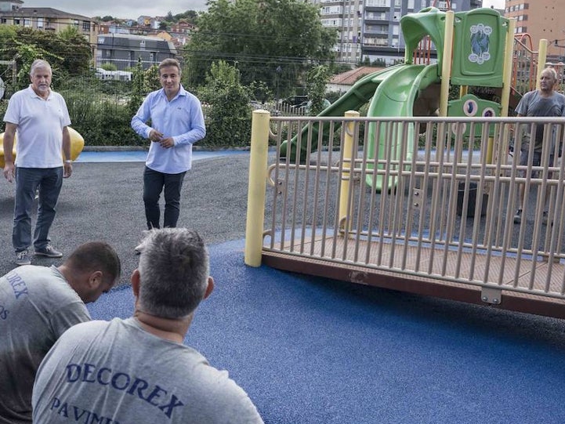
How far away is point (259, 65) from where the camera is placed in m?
54.6

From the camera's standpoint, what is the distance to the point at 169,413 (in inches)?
70.6

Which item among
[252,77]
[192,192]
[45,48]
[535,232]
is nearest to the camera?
[535,232]

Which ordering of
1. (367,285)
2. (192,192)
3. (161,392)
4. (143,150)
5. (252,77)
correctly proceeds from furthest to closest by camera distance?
1. (252,77)
2. (143,150)
3. (192,192)
4. (367,285)
5. (161,392)

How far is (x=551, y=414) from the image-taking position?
3.85m

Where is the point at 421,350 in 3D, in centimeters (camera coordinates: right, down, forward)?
(90, 89, 471)

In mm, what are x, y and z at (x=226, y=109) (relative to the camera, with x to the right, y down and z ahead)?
(-1548, -2858, 19897)

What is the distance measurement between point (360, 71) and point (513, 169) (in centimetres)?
7026

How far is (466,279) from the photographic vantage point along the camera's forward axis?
504cm

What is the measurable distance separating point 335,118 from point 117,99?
45.8 ft

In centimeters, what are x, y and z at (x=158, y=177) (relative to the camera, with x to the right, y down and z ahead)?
(-114, -32, 662)

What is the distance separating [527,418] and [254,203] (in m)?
3.15

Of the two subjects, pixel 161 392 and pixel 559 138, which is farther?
pixel 559 138

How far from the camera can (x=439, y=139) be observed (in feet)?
16.8

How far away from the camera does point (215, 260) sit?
6543 mm

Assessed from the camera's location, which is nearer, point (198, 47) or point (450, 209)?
point (450, 209)

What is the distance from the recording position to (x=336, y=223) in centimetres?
615

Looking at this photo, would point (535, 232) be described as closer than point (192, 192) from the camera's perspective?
Yes

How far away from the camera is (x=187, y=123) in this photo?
6.63 meters

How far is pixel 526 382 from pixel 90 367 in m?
3.11

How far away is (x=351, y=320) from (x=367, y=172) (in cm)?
138

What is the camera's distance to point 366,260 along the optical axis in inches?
219

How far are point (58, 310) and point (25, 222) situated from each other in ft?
13.1
